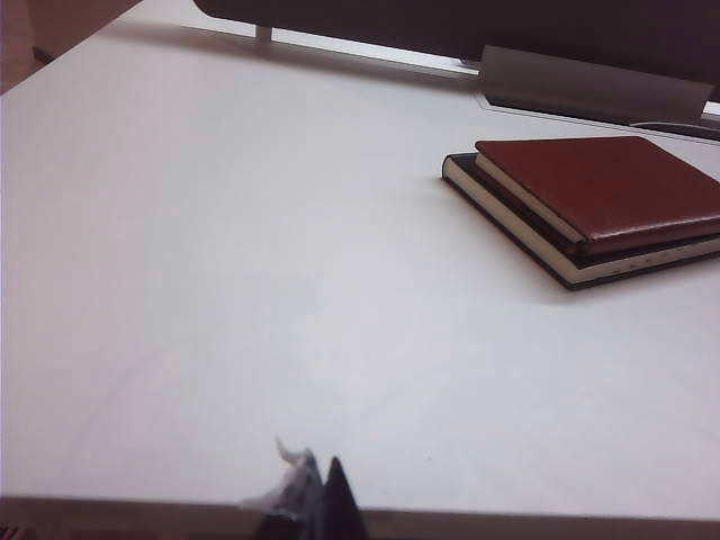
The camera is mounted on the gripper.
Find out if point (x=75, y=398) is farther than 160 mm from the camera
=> yes
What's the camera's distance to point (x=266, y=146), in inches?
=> Estimated at 18.9 in.
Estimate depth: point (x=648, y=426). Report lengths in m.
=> It's 0.283 m away.
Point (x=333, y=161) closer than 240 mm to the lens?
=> no
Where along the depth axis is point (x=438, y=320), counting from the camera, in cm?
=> The depth is 32.4 cm.
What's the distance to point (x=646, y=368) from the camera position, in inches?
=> 12.6 in or so.
